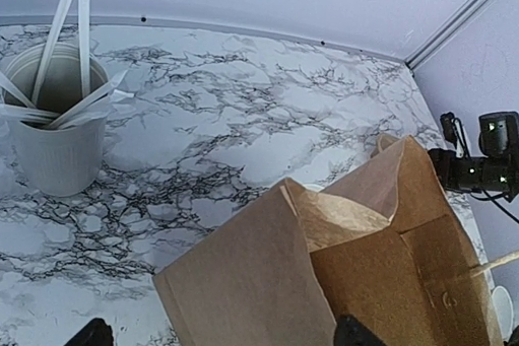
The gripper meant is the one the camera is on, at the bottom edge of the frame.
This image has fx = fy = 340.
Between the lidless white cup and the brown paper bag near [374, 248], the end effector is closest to the brown paper bag.
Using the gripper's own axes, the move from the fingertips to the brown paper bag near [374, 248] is 0.093 m right, 0.042 m down and 0.088 m forward.
